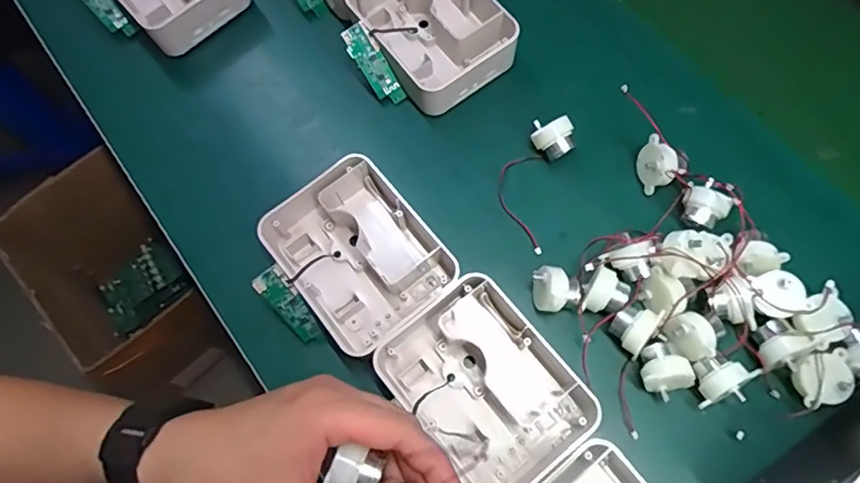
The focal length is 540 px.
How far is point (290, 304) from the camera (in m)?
0.39
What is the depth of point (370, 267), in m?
0.38
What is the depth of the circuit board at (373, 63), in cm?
45.3
